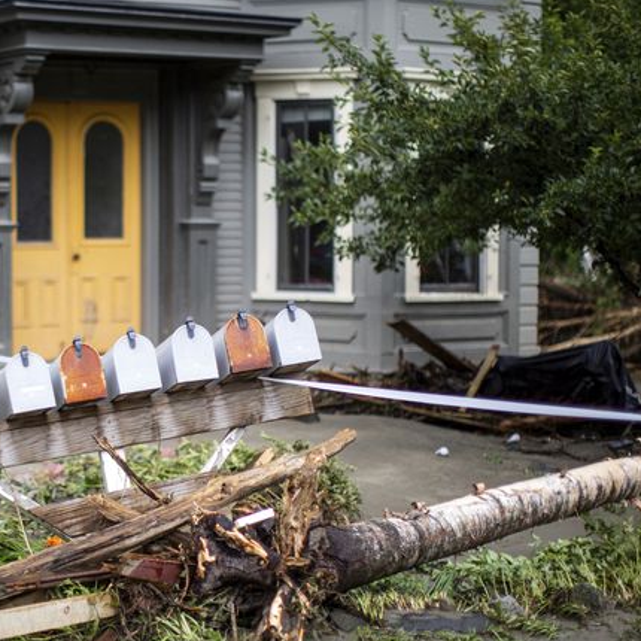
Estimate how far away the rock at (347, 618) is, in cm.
672.3
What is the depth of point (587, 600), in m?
6.969
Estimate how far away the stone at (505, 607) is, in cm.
685.5
